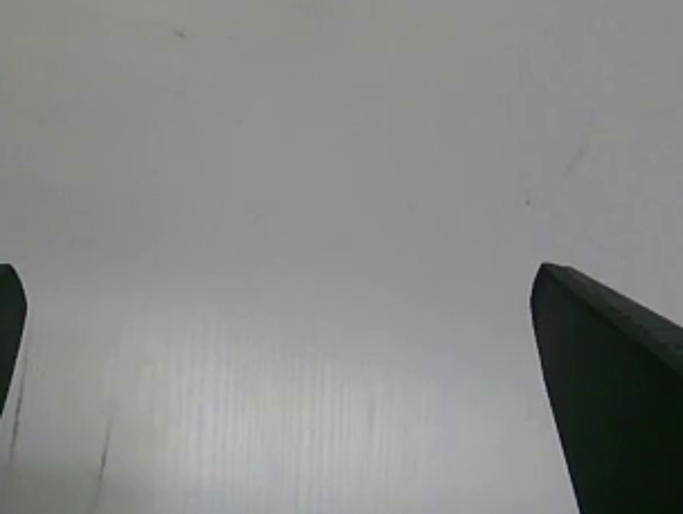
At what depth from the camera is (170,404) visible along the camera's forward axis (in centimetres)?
42.3

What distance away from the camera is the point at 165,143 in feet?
1.454

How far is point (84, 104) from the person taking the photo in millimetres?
434

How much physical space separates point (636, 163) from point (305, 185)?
205 millimetres

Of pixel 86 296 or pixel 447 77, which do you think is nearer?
pixel 86 296

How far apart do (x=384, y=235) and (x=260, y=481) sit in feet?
0.457

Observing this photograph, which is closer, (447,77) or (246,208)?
(246,208)

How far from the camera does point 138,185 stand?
17.14 inches

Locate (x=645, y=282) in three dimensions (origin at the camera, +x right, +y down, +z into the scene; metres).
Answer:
(0.172, 0.014, 0.517)

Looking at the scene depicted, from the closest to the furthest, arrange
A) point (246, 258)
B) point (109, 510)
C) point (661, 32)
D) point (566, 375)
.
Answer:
point (566, 375) < point (109, 510) < point (246, 258) < point (661, 32)

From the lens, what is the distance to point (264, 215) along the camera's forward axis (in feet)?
1.487

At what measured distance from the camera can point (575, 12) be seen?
538 millimetres

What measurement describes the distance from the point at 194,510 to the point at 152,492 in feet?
0.071

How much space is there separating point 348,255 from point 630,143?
0.193 metres

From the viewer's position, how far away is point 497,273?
48.8 cm

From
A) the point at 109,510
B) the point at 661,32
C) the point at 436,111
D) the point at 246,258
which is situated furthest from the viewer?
the point at 661,32

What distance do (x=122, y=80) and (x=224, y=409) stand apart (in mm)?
173

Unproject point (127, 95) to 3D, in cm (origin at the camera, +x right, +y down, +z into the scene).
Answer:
(-11.0, -8.2, 44.1)

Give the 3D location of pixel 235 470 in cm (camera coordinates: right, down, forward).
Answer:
(-5.1, 10.0, 42.7)

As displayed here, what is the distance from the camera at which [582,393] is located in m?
0.131

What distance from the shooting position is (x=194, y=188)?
0.444 metres

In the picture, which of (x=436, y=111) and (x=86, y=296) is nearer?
(x=86, y=296)
